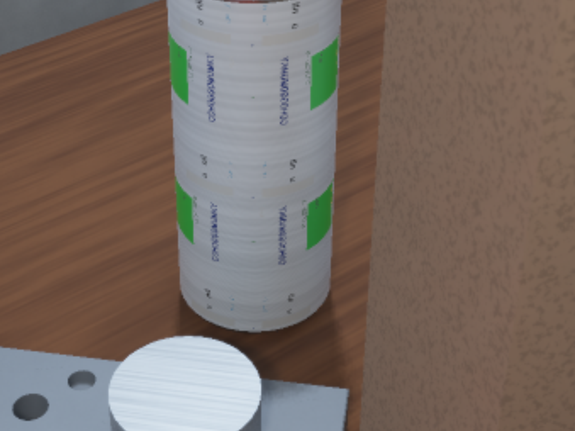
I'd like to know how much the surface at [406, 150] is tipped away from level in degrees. approx. 90°
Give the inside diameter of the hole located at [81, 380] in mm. approx. 9 mm
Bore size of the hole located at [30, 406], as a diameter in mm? approx. 11 mm
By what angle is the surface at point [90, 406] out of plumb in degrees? approx. 90°
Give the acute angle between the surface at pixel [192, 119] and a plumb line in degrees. approx. 0°
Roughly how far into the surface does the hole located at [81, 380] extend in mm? approx. 4 mm
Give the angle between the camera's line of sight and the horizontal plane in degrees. approx. 38°
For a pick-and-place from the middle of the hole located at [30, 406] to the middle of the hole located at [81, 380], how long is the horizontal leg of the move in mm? approx. 18 mm
